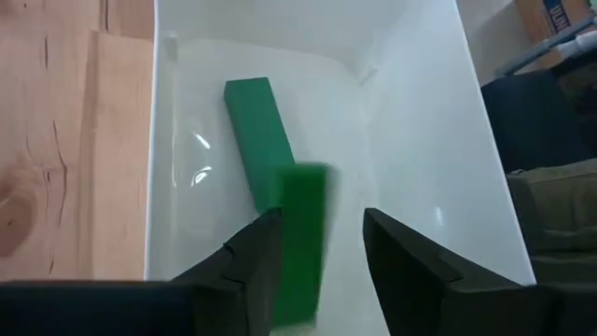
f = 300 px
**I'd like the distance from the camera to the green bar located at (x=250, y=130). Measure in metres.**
0.163

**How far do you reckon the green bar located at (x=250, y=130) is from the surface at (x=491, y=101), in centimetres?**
103.9

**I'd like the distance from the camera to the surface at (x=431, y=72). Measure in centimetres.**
16.8

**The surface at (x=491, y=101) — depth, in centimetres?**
95.9

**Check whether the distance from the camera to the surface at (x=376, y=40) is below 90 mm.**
No

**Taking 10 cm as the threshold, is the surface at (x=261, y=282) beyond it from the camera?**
No

